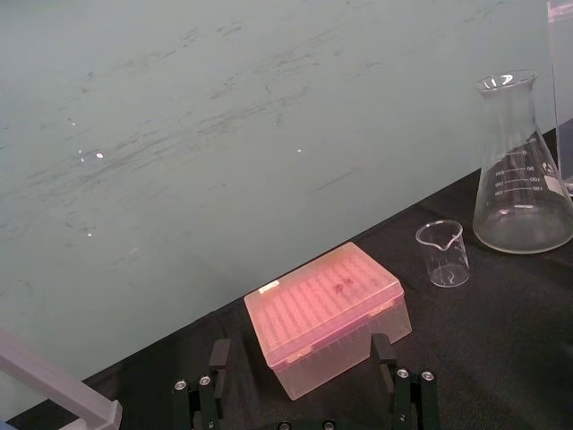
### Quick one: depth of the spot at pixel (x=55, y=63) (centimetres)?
49.6

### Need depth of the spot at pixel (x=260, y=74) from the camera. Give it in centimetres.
58.6

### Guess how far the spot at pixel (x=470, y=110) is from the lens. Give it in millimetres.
734

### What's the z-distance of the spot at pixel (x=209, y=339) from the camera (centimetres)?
39.5

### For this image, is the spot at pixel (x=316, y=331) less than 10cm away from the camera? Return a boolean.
false

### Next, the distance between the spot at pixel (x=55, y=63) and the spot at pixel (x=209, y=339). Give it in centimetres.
44.1

